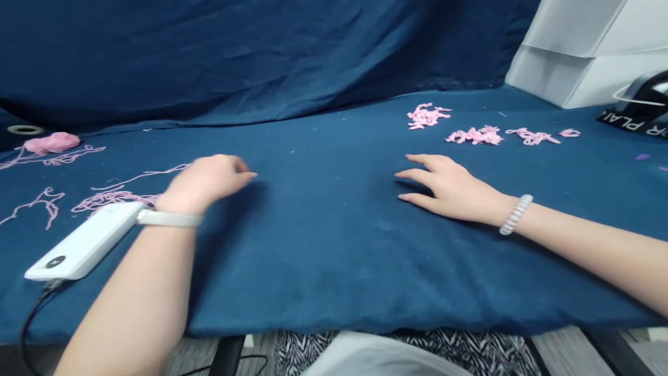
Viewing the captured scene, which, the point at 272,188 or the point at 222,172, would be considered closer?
the point at 222,172

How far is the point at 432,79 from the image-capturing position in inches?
23.96

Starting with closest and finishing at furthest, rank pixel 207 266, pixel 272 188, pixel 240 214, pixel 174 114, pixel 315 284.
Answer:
1. pixel 315 284
2. pixel 207 266
3. pixel 240 214
4. pixel 272 188
5. pixel 174 114

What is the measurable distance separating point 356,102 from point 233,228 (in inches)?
21.05

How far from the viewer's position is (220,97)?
634 mm

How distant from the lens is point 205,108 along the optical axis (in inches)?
25.91

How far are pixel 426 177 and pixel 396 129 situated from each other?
0.850ft

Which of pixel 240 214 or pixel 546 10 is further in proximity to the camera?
pixel 546 10

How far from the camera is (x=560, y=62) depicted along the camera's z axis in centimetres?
42.8

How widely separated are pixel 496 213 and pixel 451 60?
22.33 inches

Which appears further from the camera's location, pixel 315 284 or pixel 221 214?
pixel 221 214

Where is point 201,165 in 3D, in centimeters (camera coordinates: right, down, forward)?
(-16.2, -3.9, 28.6)

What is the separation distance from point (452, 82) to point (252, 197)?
649 millimetres

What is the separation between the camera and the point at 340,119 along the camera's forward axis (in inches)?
23.34

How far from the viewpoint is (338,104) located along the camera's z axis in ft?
2.031

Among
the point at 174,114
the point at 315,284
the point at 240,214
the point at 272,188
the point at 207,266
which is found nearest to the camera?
the point at 315,284

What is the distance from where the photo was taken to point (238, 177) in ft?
1.031

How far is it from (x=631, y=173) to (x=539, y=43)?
0.420m

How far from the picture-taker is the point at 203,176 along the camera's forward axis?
0.272 metres

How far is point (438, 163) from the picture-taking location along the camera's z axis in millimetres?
301

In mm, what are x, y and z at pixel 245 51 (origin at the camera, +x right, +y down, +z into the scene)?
(-213, -438, 524)

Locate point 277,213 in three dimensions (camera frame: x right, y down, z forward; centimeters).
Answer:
(-8.4, 4.9, 35.5)

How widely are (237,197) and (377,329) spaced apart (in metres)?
0.302
